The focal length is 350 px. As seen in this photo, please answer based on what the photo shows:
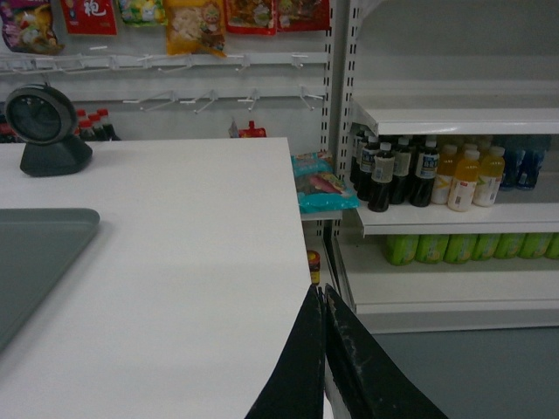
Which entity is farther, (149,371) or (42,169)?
(42,169)

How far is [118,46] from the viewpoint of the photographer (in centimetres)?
104.8

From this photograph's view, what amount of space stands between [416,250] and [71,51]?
4.205 ft

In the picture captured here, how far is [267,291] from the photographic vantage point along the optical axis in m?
0.338

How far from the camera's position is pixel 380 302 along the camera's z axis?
110.5 centimetres

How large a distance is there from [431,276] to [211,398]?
111.9 centimetres

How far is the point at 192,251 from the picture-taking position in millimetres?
390

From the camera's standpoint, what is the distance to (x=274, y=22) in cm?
102.2

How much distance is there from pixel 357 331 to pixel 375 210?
1.035 meters

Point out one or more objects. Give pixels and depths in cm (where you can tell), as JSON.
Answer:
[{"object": "silver tray", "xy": [39, 254]}, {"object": "checkout", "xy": [193, 263], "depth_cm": 37.3}]

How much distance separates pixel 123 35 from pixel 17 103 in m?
0.630

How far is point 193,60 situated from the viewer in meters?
1.067

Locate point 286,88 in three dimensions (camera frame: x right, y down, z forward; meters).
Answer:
(0.003, -0.414, 1.139)

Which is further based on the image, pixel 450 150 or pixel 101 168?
pixel 450 150

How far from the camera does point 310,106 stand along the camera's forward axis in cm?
118.7

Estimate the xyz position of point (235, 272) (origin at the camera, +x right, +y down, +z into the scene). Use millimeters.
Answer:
(-52, 59, 361)

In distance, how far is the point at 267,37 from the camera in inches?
41.81

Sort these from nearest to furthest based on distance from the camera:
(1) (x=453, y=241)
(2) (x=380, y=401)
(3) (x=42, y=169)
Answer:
(2) (x=380, y=401) → (3) (x=42, y=169) → (1) (x=453, y=241)
